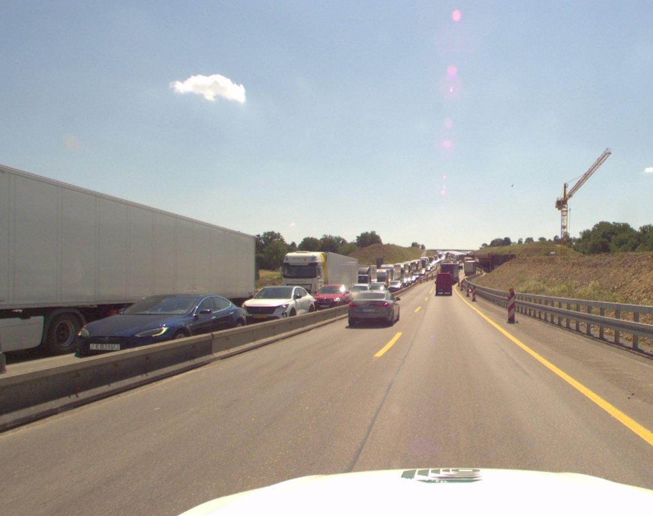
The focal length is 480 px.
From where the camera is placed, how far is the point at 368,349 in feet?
39.1

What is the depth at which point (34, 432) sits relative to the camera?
593cm

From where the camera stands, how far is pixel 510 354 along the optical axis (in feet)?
33.9

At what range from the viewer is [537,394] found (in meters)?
6.33

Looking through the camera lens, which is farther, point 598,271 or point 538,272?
point 538,272

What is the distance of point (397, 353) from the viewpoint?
36.6 ft

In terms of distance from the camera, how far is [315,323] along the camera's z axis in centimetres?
1849

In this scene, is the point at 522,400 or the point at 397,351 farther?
the point at 397,351

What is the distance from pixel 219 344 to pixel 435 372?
4980mm

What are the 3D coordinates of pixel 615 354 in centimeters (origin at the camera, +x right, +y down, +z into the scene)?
(665, 218, 983)

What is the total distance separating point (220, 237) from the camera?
2046 cm

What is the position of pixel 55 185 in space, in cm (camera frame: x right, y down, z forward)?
(-581, -155, 1259)

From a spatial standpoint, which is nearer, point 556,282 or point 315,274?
point 315,274

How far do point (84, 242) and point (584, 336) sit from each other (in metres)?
14.2

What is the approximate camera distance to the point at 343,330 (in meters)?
17.5

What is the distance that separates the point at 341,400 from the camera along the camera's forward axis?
21.6 ft

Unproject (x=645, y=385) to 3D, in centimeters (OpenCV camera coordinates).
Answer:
(499, 196, 657)

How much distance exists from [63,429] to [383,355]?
625 cm

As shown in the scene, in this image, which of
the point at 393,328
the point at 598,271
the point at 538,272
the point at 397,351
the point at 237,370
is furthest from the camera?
the point at 538,272

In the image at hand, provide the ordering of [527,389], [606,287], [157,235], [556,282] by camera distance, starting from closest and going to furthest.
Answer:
[527,389], [157,235], [606,287], [556,282]

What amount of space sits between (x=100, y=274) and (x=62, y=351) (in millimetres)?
2096

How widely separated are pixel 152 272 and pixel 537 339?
11736 millimetres

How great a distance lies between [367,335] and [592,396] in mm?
9556
